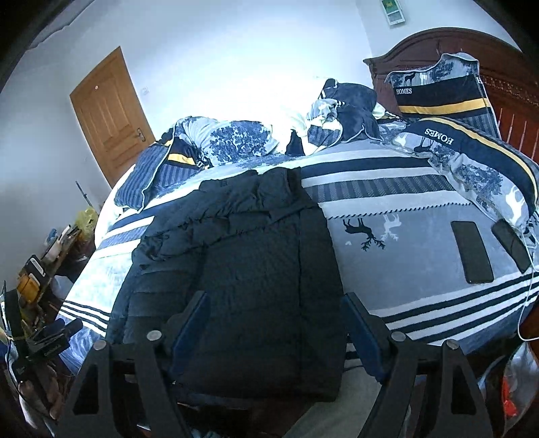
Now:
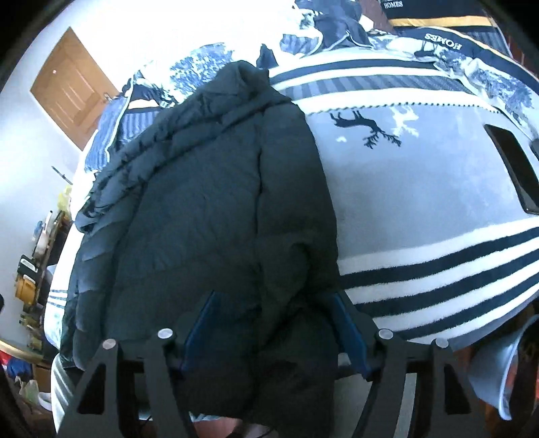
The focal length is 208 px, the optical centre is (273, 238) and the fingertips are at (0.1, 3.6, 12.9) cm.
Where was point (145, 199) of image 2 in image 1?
[211, 261]
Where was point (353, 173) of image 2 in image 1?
[353, 267]
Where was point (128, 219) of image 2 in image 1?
[194, 271]
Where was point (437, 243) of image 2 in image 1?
[395, 307]
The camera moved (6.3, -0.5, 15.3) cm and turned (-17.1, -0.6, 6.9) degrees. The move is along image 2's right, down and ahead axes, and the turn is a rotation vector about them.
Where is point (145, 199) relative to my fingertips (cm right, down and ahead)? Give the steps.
In image 1: (211, 261)
Lens distortion: too large to triangulate
Estimated depth ≈ 26.1 cm
Right of the camera ≈ -18.9 cm
Down from the camera ≈ -5.7 cm
From the fingertips = (right, down, depth) - fingertips = (-18.9, -5.7, 26.1) - (0.1, 3.6, 12.9) = (-19.0, -9.3, 13.2) cm
Between the fingers? no
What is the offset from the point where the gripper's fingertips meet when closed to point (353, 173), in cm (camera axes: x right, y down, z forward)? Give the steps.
In image 1: (353, 267)
Lens distortion: too large to triangulate
Estimated depth ≈ 19.4 cm
Right of the camera ≈ 8.1 cm
Down from the camera ≈ -6.6 cm
From the fingertips = (right, down, depth) - fingertips = (8.1, -6.6, 19.4) - (0.1, 3.6, 12.9) = (8.0, -10.2, 6.5) cm
Between the fingers? no
